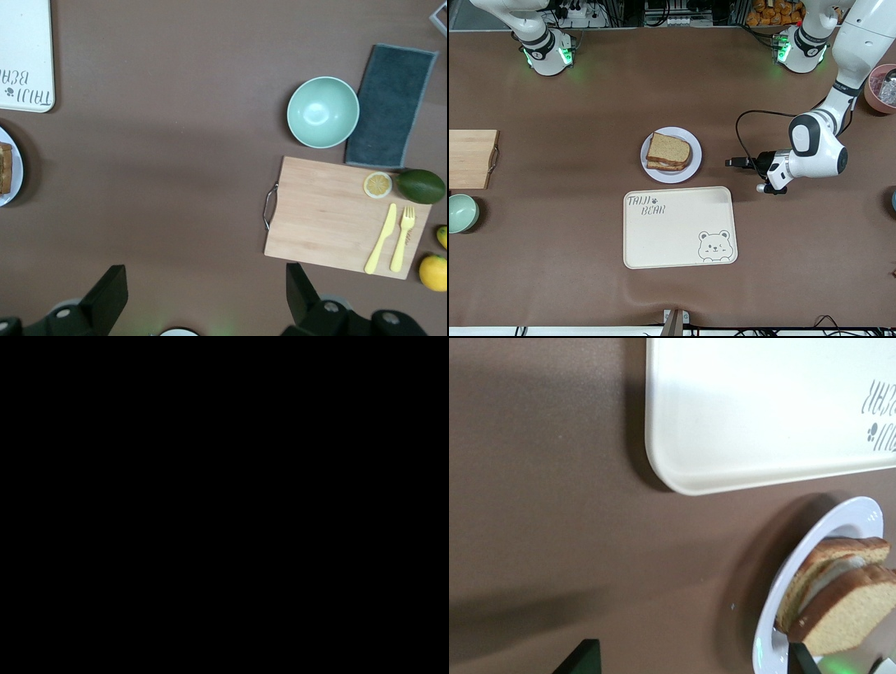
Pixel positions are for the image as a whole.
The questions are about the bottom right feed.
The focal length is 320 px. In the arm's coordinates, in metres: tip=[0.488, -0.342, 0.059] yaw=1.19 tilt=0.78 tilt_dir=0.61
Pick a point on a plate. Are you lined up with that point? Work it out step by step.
Plate: pixel (769, 654)
Where the gripper would land, going straight down: (635, 600)
Error right in the image: about 0.111 m
Error up in the image: about -0.108 m
Image right, in the arm's axes = (cos(yaw), sin(yaw)) = (cos(1.19), sin(1.19)) = (0.372, 0.928)
Image up, in the arm's axes = (-sin(yaw), cos(yaw)) = (-0.928, 0.372)
Move = error right * image right + error up * image up = 0.111 * (0.372, 0.928) + (-0.108) * (-0.928, 0.372) = (0.142, 0.063) m
New position = tip + move = (0.488, -0.342) + (0.142, 0.063) = (0.630, -0.279) m
Distance to move = sqrt(0.142^2 + 0.063^2) = 0.155 m
Lined up (within 0.02 m)? 0.155 >= 0.02, so no
